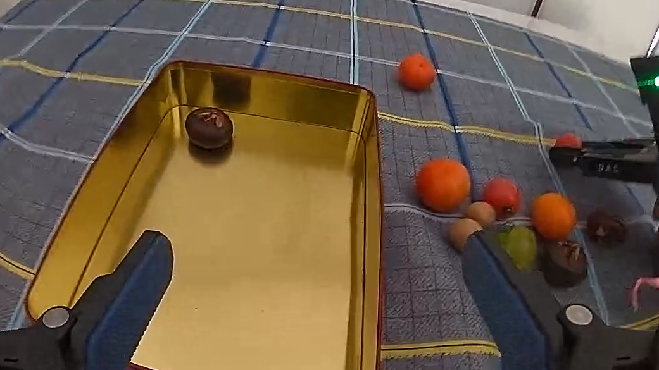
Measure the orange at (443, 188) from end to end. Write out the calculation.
Physical span ≈ 3.9 cm
Edge pixels: (443, 159), (443, 212)
Apparent span = 212 − 159 = 53 px
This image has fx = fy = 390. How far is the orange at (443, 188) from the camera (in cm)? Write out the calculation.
Depth = focal length × physical span ÷ apparent span = 390 × 3.9 ÷ 53 = 28.7 cm
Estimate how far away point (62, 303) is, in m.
0.173
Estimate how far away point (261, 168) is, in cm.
29.8
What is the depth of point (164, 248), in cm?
10.2
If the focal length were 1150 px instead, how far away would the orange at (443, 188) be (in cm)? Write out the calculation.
Depth = focal length × physical span ÷ apparent span = 1150 × 3.9 ÷ 53 = 84.6 cm
